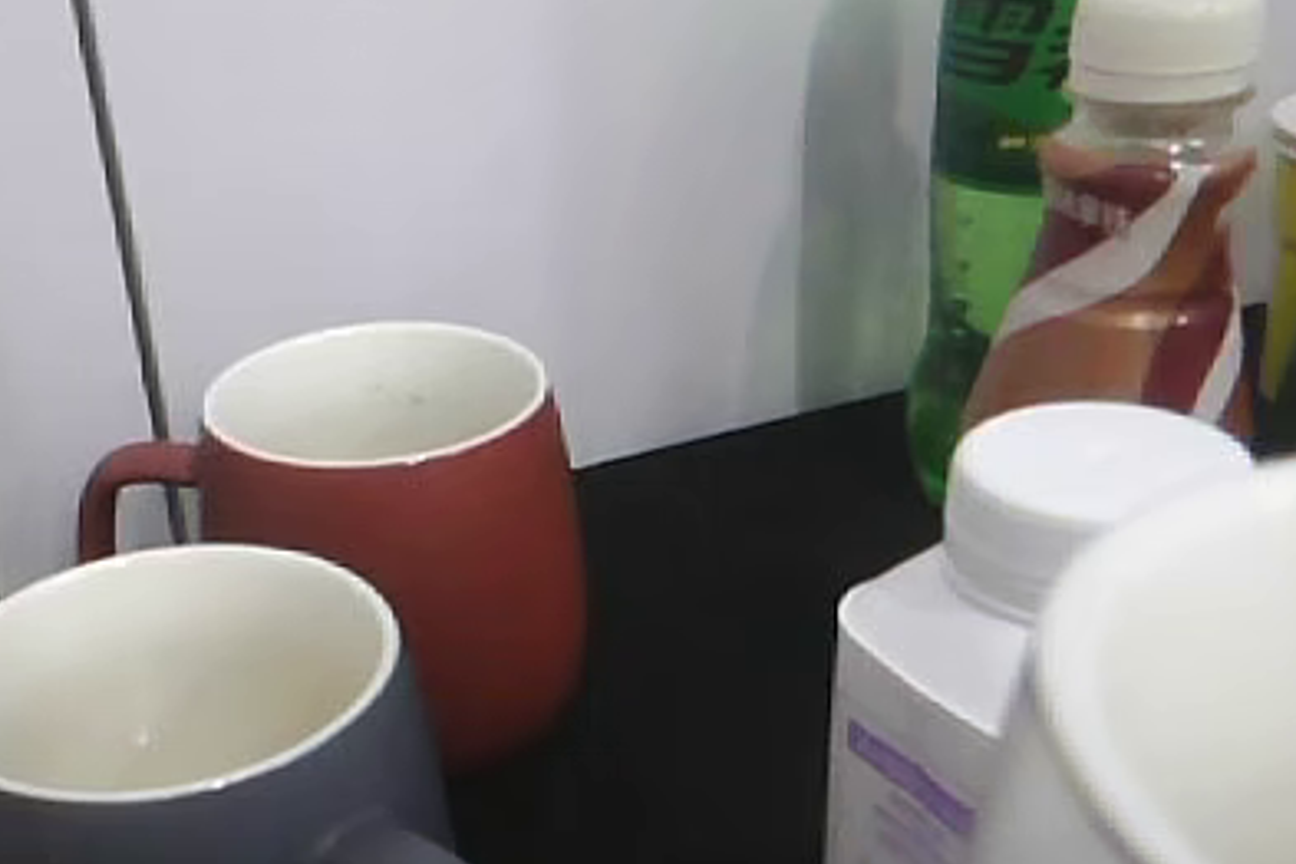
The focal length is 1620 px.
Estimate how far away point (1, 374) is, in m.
0.42
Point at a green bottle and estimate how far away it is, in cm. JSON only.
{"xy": [974, 278], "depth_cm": 41.9}
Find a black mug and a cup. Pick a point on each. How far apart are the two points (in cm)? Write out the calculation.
Black mug: at (189, 826), depth ≈ 23.8 cm
Cup: at (453, 509), depth ≈ 33.0 cm
Difference across the image ≈ 6.9 cm
Depth difference = 33.0 - 23.8 = 9.2 cm
Distance = √(difference across the image² + depth difference²) = √(6.9² + 9.2²) = 11.5 cm
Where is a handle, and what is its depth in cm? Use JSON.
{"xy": [153, 460], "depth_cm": 37.3}
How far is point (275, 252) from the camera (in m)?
0.43
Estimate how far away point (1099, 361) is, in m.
0.31
